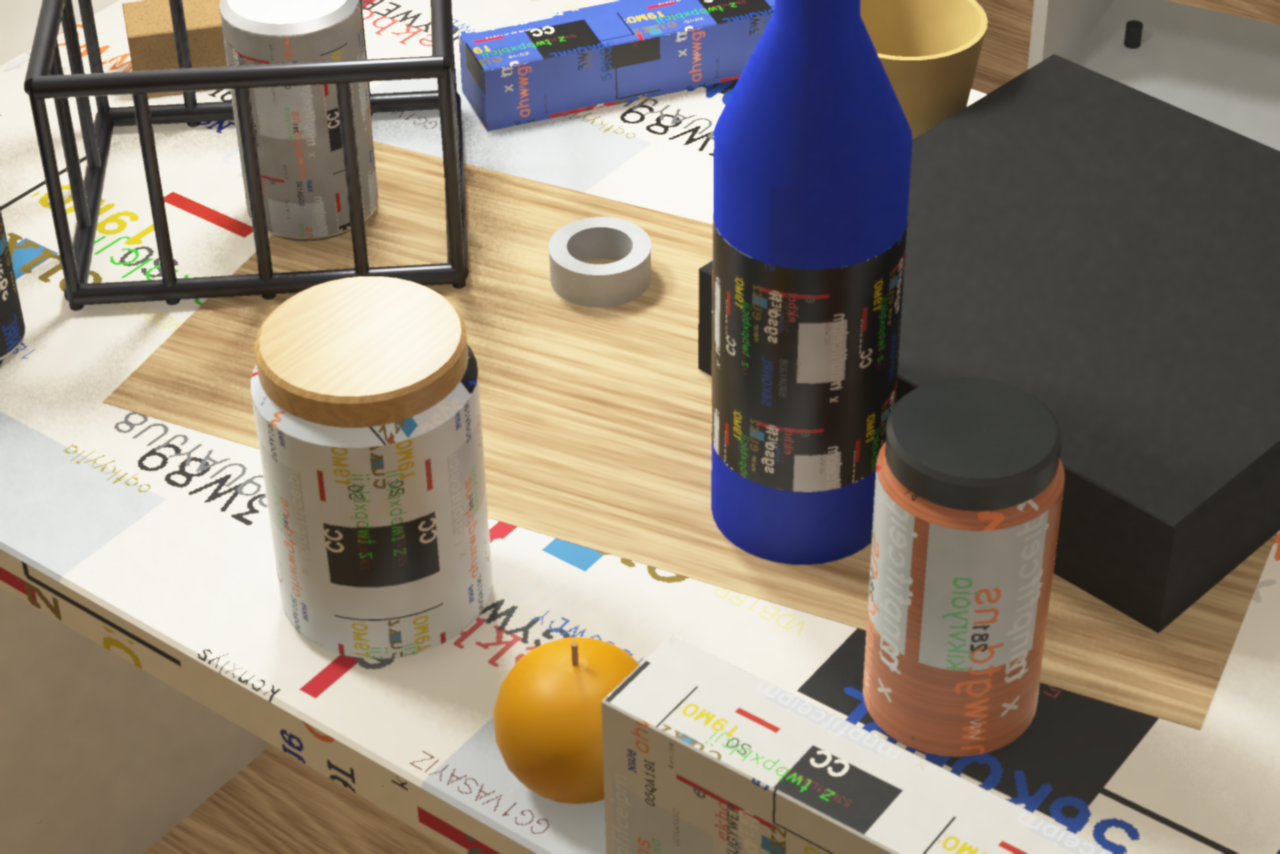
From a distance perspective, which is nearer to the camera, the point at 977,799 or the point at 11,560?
the point at 977,799

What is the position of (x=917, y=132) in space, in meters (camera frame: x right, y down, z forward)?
(0.137, -0.145, 1.216)

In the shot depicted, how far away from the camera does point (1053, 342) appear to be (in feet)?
3.438

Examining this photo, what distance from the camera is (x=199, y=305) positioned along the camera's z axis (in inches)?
46.34

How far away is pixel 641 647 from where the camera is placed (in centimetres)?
98.9

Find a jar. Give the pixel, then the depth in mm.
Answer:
(373, 466), 916 mm

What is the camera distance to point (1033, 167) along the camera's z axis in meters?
1.155

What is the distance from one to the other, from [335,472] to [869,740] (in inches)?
9.02

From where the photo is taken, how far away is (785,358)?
0.960 m

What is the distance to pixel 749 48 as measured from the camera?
4.345ft

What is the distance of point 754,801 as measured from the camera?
2.690 feet

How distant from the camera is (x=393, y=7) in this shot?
4.600ft

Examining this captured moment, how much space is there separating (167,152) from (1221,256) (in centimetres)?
54.4

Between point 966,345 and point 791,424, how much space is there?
0.109 metres

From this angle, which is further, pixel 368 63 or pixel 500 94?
pixel 500 94

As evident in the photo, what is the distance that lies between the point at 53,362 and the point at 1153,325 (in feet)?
1.643

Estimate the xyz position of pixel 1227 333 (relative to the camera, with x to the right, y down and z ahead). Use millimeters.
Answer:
(251, -40, 1051)

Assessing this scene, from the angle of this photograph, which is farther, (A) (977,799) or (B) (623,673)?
(B) (623,673)
